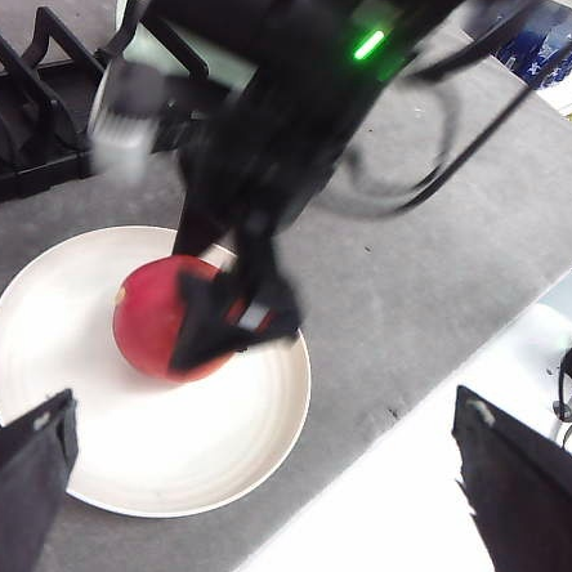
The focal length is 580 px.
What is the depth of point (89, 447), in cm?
33.9
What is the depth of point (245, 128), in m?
0.261
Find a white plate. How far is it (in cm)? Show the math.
Position in the image: (165, 448)
Opposite edges: (16, 275), (263, 480)
Apparent size = sqrt((263 - 16)^2 + (480 - 275)^2) = 321 px
Actual size ≈ 19.7 cm
Depth = focal length * actual size / apparent size = 580 * 19.7 / 321 = 35.6 cm
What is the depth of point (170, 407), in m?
0.372
